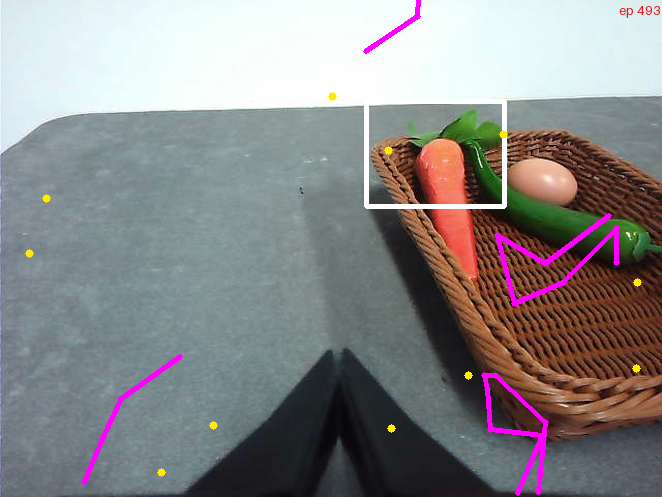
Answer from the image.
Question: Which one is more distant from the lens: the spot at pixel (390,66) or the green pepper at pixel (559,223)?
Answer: the spot at pixel (390,66)

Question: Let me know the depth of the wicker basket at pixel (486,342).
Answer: approximately 0.211 m

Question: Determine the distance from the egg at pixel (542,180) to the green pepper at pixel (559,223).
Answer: approximately 0.055 m

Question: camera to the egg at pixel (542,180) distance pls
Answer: approximately 0.396 m

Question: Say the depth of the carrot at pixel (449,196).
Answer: approximately 0.363 m

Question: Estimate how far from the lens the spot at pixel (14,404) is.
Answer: approximately 0.261 m

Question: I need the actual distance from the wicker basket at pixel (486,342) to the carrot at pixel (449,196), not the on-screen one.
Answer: approximately 0.173 m

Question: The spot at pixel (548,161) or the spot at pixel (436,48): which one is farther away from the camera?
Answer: the spot at pixel (436,48)

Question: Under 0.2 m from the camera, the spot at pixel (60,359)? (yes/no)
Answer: no

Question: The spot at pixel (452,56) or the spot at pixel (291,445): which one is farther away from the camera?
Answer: the spot at pixel (452,56)

